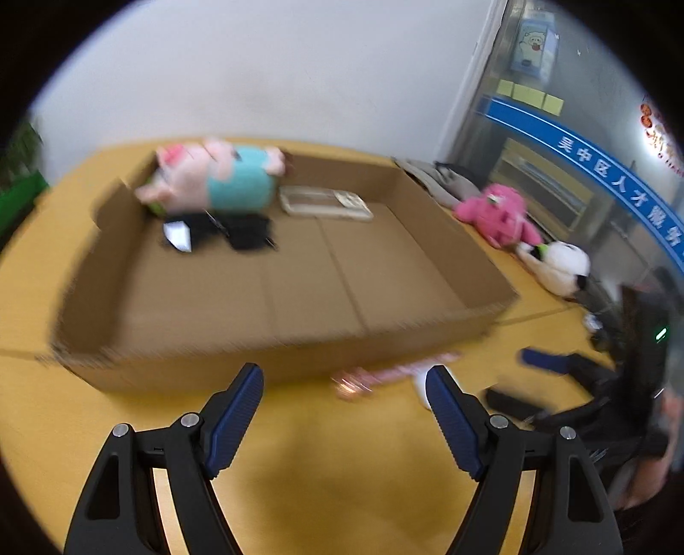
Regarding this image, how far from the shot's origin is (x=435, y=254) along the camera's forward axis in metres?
0.384

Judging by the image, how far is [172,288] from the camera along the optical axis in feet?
0.729

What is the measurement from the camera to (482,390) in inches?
9.61

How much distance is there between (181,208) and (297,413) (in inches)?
10.63

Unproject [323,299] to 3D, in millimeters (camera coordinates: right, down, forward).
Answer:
(-20, 4, 272)

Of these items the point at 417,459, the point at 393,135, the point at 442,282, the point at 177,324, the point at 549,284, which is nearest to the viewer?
the point at 417,459

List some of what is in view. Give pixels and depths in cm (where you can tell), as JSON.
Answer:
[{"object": "white plush", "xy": [560, 265], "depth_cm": 41.6}, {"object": "beige tray", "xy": [324, 203], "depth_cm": 40.5}, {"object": "pink plush", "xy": [498, 213], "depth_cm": 49.5}, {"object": "teal shirt", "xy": [213, 179], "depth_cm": 26.3}, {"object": "shallow cardboard box", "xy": [240, 366]}, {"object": "pink patterned stick", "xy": [376, 377], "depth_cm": 21.4}]

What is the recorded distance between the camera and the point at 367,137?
0.802 metres

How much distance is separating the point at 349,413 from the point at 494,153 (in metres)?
1.045

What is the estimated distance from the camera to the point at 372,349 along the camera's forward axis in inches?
7.63

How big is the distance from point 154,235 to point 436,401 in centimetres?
34.4

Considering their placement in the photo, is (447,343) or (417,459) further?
(447,343)

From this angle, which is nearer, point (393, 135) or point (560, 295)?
point (560, 295)

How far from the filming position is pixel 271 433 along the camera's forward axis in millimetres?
170

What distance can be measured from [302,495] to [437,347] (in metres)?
0.191

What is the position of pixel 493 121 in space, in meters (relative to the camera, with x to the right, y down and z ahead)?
(0.590, -0.685, 0.729)

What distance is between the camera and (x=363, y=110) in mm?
719

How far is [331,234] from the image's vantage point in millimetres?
360
